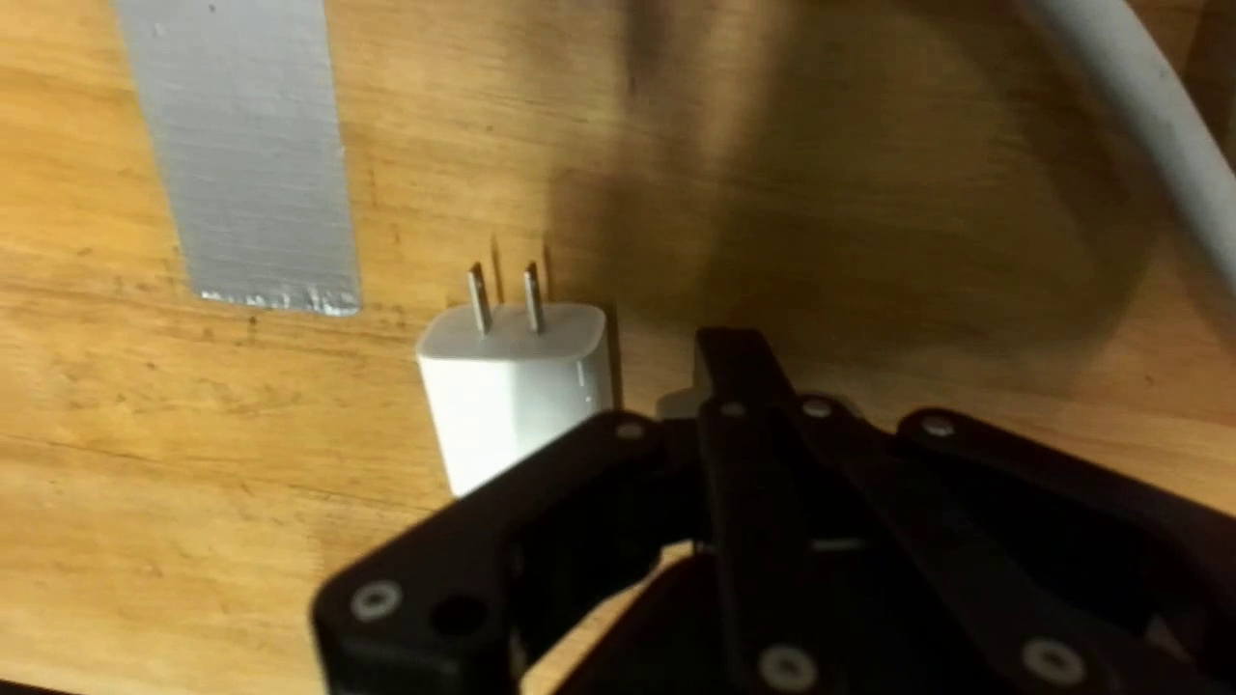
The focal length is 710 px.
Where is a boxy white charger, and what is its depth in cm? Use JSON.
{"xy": [513, 360], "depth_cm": 15.7}
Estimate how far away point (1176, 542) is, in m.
0.09
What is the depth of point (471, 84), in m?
0.15
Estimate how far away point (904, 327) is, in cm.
16.6
